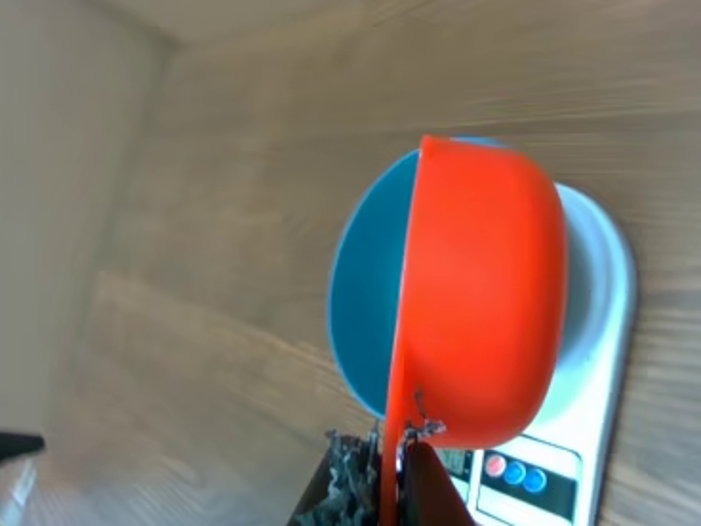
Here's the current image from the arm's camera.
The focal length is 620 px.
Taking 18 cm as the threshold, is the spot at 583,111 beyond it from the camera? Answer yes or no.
yes
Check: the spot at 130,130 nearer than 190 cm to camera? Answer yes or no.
yes
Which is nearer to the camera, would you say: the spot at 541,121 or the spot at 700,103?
spot at 700,103
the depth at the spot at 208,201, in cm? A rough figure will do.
80
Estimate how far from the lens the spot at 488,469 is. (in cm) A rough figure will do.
39
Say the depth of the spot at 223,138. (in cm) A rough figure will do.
83
